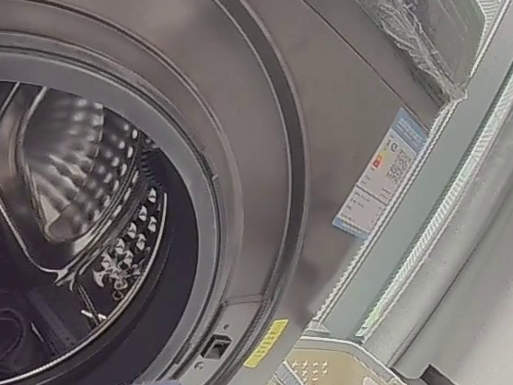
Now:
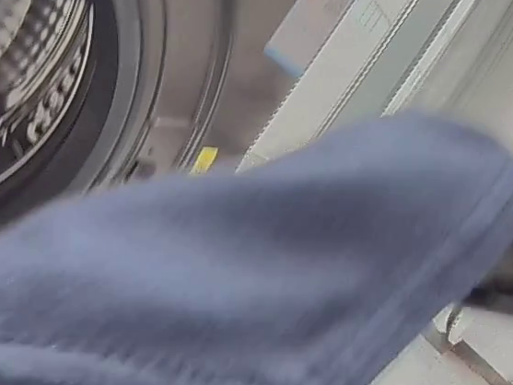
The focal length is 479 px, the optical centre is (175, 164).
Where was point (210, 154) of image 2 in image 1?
[279, 326]
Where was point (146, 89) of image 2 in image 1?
[222, 275]
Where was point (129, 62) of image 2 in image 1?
[206, 254]
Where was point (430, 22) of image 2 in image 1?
[478, 114]
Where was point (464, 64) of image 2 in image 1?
out of view
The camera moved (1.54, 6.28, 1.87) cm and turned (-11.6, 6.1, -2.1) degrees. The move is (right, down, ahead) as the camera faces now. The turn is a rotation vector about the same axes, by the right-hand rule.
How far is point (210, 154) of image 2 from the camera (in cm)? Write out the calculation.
Match in image 1: (279, 326)
Lens distortion: too large to triangulate
Depth by eye ~ 40.6 cm
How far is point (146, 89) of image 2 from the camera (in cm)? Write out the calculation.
Match in image 1: (222, 275)
Lens distortion: small
Without the rotation = (222, 275) rotated by (11.6, -6.1, 2.1) degrees = (168, 176)
Shift in y = 176 - 89 = 87 px
Pixels from centre = 176 - 164 = 12 px
Depth = (focal length * move down - pixels from centre * move ahead) / shift = (479 * 6.28 - 12 * 1.87) / 87 = (3008.12 - 22.44) / 87 = 2985.68 / 87 = 34.3 cm
